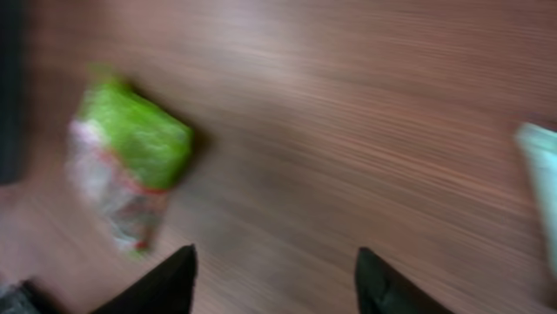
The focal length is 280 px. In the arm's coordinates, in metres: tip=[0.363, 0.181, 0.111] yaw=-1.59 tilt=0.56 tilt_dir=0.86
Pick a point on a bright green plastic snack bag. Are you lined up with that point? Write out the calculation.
Bright green plastic snack bag: pixel (130, 147)
Going straight down, the gripper lands at: (350, 192)
Offset right in the picture: about -0.202 m
Offset up in the picture: about 0.028 m
Picture right, in the arm's axes = (cos(yaw), sin(yaw)) = (cos(-1.59), sin(-1.59)) = (-0.019, -1.000)
Picture up, in the arm's axes = (-sin(yaw), cos(yaw)) = (1.000, -0.019)
Move = offset right * picture right + offset up * picture up = -0.202 * (-0.019, -1.000) + 0.028 * (1.000, -0.019) = (0.032, 0.201) m
Goal = tip + move = (0.363, 0.181) + (0.032, 0.201) = (0.395, 0.382) m
Length of the move = sqrt(0.032^2 + 0.201^2) = 0.204 m
Lined up (within 0.02 m)? 0.204 >= 0.02, so no
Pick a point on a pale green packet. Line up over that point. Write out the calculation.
Pale green packet: pixel (536, 139)
Going straight down, the gripper lands at: (350, 192)
Offset right in the picture: about 0.102 m
Offset up in the picture: about 0.040 m
Picture right, in the arm's axes = (cos(yaw), sin(yaw)) = (cos(-1.59), sin(-1.59)) = (-0.019, -1.000)
Picture up, in the arm's axes = (-sin(yaw), cos(yaw)) = (1.000, -0.019)
Move = offset right * picture right + offset up * picture up = 0.102 * (-0.019, -1.000) + 0.040 * (1.000, -0.019) = (0.038, -0.103) m
Goal = tip + move = (0.363, 0.181) + (0.038, -0.103) = (0.401, 0.078) m
Length of the move = sqrt(0.038^2 + (-0.103)^2) = 0.110 m
Lined up to begin with (within 0.02 m)? 0.110 >= 0.02, so no
